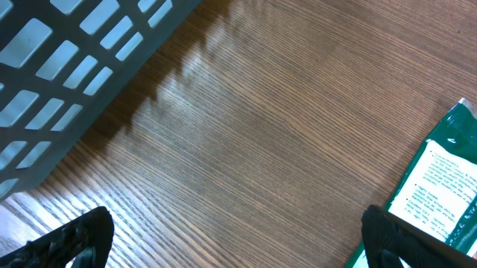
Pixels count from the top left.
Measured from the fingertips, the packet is 0.20 meters away.
